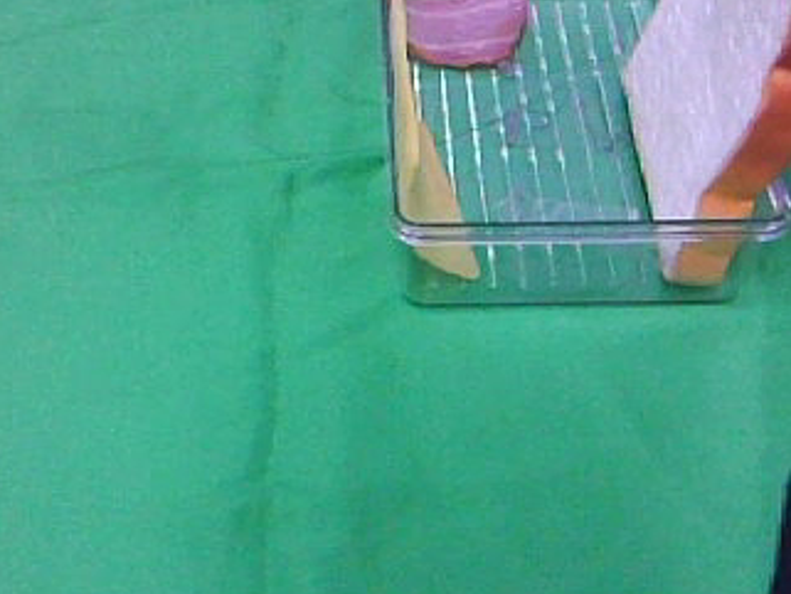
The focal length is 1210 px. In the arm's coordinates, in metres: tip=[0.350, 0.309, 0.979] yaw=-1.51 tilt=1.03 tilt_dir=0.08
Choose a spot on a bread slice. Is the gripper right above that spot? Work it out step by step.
Bread slice: at (740, 43)
Where the gripper would land: below the picture
Error right in the picture ≈ 0.136 m
Error up in the picture ≈ 0.245 m
Picture right, in the arm's axes = (cos(yaw), sin(yaw)) = (cos(-1.51), sin(-1.51)) = (0.061, -0.998)
Picture up, in the arm's axes = (-sin(yaw), cos(yaw)) = (0.998, 0.061)
Move = error right × picture right + error up × picture up = 0.136 × (0.061, -0.998) + 0.245 × (0.998, 0.061) = (0.253, -0.121) m
New position = tip + move = (0.350, 0.309) + (0.253, -0.121) = (0.603, 0.188) m
Distance to move = √(0.253² + (-0.121)²) = 0.280 m
Lined up (within 0.02 m)? 0.280 ≥ 0.02, so no
